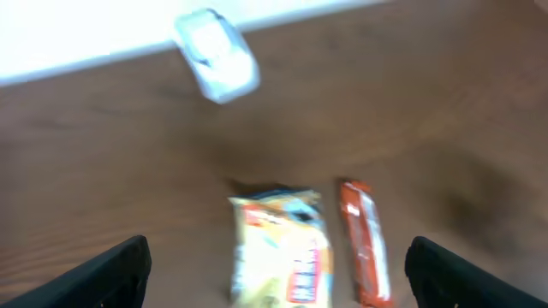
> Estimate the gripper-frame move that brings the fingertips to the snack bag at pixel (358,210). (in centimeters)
12.0 cm to the right, 18.0 cm down, 25.9 cm forward
